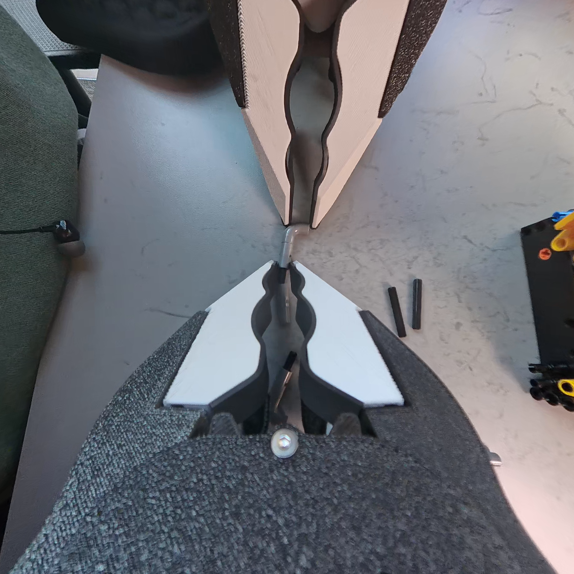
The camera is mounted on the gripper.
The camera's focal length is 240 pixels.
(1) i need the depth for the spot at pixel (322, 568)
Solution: Close to 3.7 cm.
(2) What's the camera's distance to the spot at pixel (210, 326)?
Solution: Depth: 8.7 cm.
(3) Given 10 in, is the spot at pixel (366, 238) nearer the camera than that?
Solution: Yes.
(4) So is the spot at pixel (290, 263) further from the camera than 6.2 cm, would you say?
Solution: Yes.
